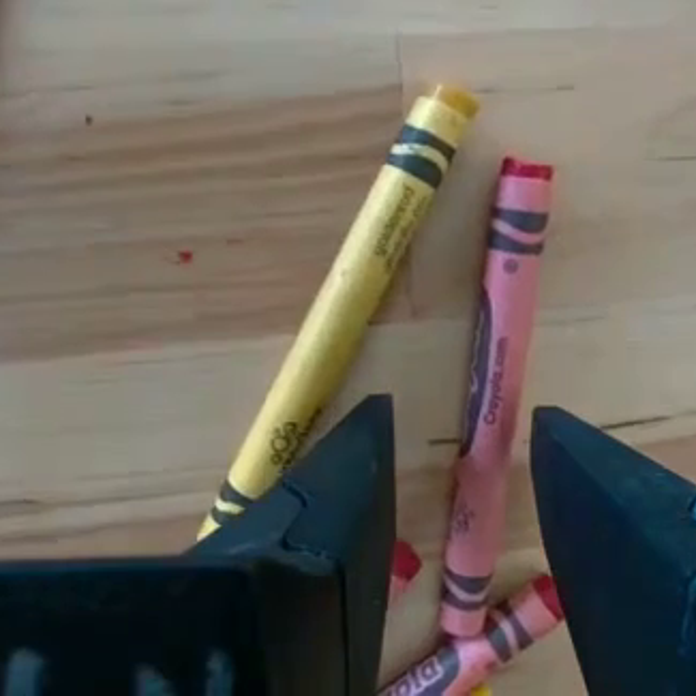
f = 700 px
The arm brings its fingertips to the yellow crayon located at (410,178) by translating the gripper 1.1 centimetres to the left, 3.8 centimetres up and 0.8 centimetres forward.
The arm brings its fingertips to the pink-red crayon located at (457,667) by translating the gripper 0.3 centimetres to the left, 4.7 centimetres down and 0.2 centimetres back.
